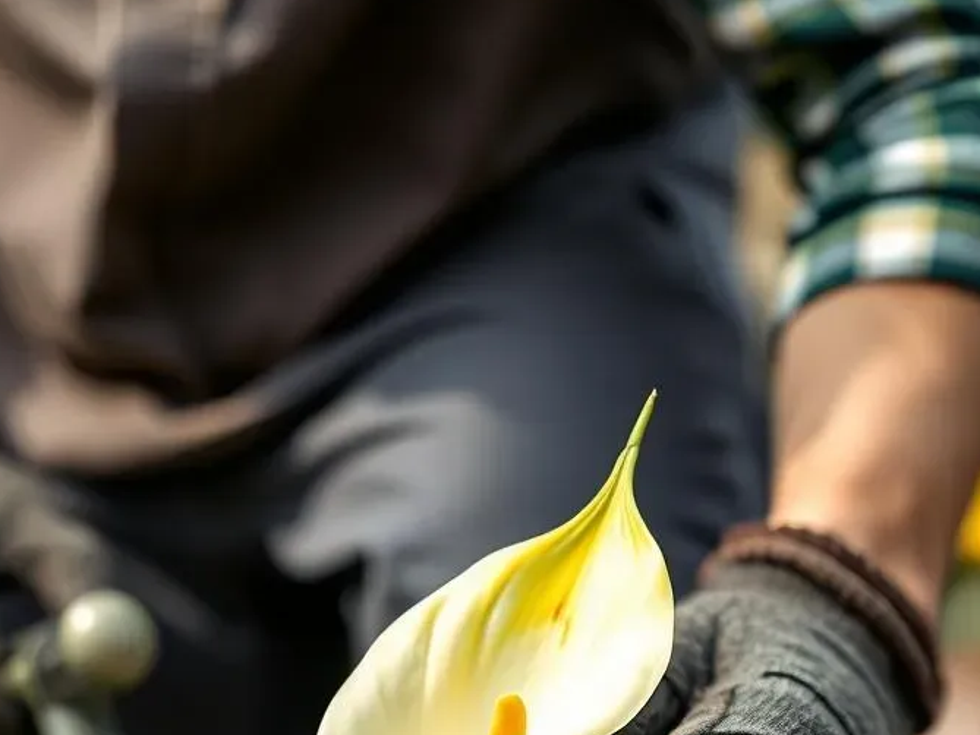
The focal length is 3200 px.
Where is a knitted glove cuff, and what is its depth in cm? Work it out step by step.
Location: (850, 598)
Endpoints: (743, 524), (944, 678)
Span in pixels = √((944 − 743)² + (678 − 524)²) = 253 px
True span ≈ 8.9 cm
Distance = focal length × true span ÷ span in pixels = 3200 × 8.9 ÷ 253 = 112.6 cm
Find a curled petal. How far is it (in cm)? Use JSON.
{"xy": [492, 655], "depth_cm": 91.9}
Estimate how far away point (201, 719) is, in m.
1.52
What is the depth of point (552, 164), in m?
1.41
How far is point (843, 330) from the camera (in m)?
1.25
